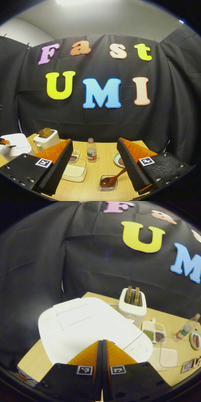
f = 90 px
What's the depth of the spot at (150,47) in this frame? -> approximately 82.8 cm
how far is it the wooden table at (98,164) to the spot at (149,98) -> approximately 76.9 cm
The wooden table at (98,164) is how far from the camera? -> approximately 41.8 cm
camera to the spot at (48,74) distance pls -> approximately 77.8 cm
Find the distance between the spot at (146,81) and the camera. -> approximately 79.3 cm
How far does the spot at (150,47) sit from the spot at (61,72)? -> approximately 113.0 cm
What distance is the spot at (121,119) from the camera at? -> approximately 78.8 cm
